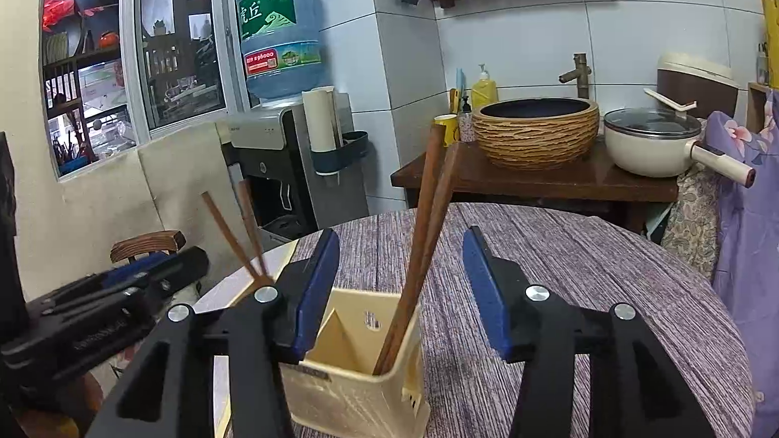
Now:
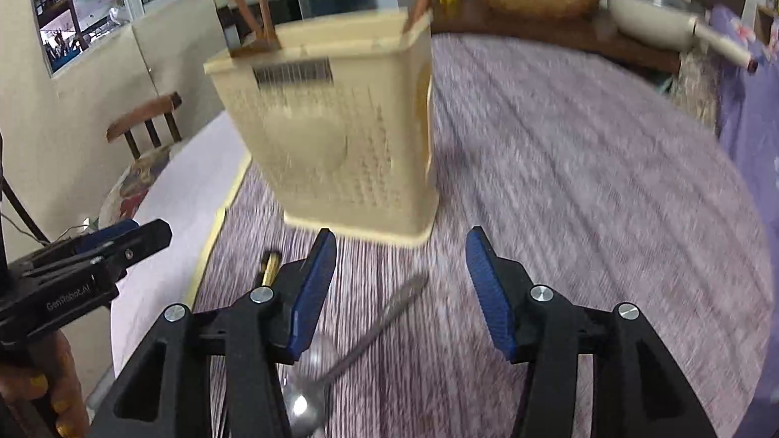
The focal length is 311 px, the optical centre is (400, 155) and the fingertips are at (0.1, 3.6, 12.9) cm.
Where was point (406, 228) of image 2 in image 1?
out of view
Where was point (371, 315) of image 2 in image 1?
out of view
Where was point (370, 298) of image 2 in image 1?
out of view
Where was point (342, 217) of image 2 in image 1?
[342, 427]
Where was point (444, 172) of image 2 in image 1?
[437, 384]
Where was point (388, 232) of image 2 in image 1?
out of view
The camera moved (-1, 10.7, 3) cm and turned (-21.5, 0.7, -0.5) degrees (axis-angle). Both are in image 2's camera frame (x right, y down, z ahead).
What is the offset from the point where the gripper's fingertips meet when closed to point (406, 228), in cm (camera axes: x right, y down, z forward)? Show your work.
In image 1: out of view, so can't triangulate
Depth ≈ 21.7 cm
Right of the camera = (x − centre x) × depth ÷ focal length = (406 − 400) × 21.7 ÷ 311 = 0.4 cm
Down from the camera = (y − centre y) × depth ÷ focal length = (228 − 155) × 21.7 ÷ 311 = 5.1 cm
Offset = (right, down, depth) − fingertips = (0.4, 5.1, 21.7) − (0.1, 3.6, 12.9) = (0.3, 1.5, 8.8) cm
Would the fingertips close on that exact spot? no
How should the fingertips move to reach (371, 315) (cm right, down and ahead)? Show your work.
In image 1: out of view, so can't triangulate
Depth ≈ 18.4 cm
Right of the camera ≈ -1.9 cm
Down from the camera ≈ 10.6 cm
Offset = (right, down, depth) − fingertips = (-1.9, 10.6, 18.4) − (0.1, 3.6, 12.9) = (-2.0, 7.0, 5.5) cm
Would the fingertips close on that exact spot? no
